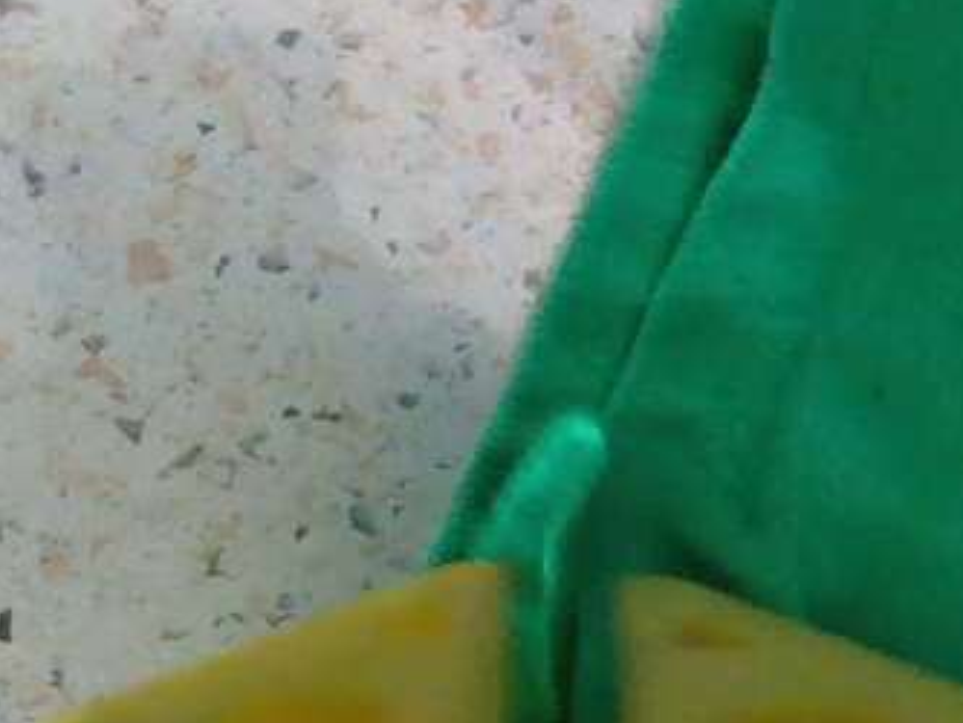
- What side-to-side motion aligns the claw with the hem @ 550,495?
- left by 0.1 cm
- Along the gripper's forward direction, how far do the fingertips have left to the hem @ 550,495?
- 2.8 cm
